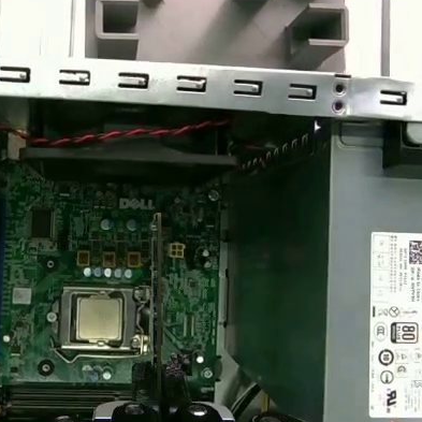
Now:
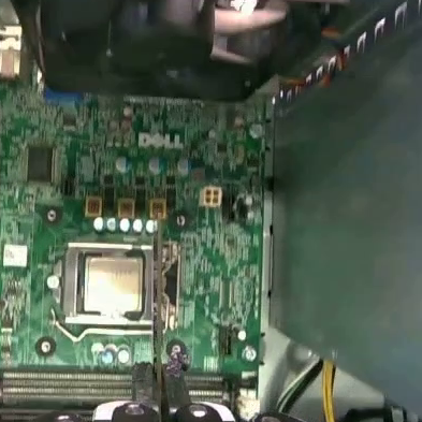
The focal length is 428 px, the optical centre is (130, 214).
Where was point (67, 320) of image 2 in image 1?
[62, 347]
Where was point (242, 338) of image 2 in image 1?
[200, 362]
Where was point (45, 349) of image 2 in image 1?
[45, 370]
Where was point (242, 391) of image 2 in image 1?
hidden
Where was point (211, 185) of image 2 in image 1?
[176, 240]
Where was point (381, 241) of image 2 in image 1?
[284, 302]
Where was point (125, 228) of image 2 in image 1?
[108, 274]
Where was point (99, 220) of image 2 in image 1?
[87, 269]
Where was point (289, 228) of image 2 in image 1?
[237, 275]
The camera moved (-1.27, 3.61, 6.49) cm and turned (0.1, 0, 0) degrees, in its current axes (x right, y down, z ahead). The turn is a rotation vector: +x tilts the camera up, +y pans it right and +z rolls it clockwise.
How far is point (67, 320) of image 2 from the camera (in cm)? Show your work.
Match in image 1: (62, 347)
Lens distortion: small
Without the rotation = (62, 347) rotated by (-0.1, 0, 0) degrees = (62, 348)
Parallax in y = 348 - 320 = 28 px
Pixels from centre = 348 - 214 = 134 px
Depth = (focal length * move down - pixels from centre * move ahead) / parallax = (428 * 3.61 - 134 * 6.49) / 28 = (1545.08 - 869.66) / 28 = 675.42 / 28 = 24.1 cm
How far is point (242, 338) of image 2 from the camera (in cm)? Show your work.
Match in image 1: (200, 362)
Lens distortion: small
Without the rotation = (200, 362) rotated by (-0.1, 0, 0) degrees = (200, 363)
Parallax in x = 200 - 242 = -42 px
Pixels from centre = 200 - 130 = 70 px
Depth = (focal length * move right - pixels from centre * move ahead) / parallax = (428 * (-1.27) - 70 * 6.49) / (-42) = (-543.56 - 454.3) / (-42) = -997.86 / (-42) = 23.8 cm
